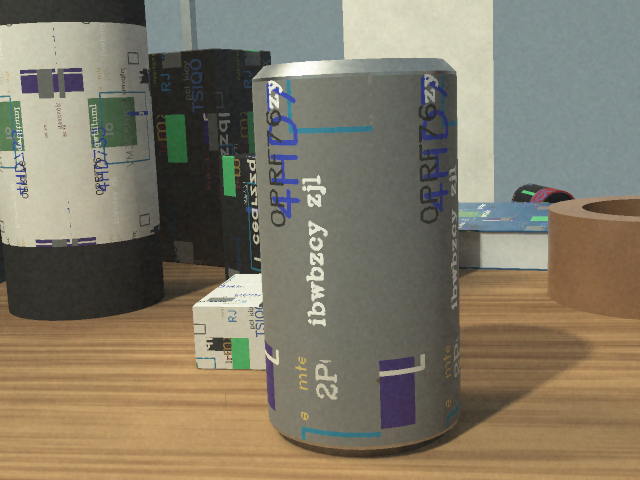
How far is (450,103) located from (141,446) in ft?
0.49

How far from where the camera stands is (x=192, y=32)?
9.757ft

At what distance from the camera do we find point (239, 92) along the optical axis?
58.8 centimetres

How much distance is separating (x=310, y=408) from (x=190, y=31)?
2.84m

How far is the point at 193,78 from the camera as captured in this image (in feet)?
1.89

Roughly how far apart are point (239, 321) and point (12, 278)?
175 mm

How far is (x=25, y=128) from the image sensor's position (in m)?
0.44

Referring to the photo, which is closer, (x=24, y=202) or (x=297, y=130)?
(x=297, y=130)

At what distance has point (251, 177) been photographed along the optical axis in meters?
0.46

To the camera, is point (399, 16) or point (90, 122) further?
point (399, 16)

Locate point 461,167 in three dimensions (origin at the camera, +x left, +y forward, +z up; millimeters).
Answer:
(-263, 1582, 135)

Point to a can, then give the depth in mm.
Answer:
(359, 251), 252 mm

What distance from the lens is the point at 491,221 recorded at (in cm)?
58.0

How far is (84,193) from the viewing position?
447 millimetres

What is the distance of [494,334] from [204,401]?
0.482ft

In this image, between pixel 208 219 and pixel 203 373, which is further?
pixel 208 219

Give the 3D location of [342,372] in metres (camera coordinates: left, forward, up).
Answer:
(-0.007, 0.259, -0.040)

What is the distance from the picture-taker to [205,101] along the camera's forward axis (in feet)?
1.88
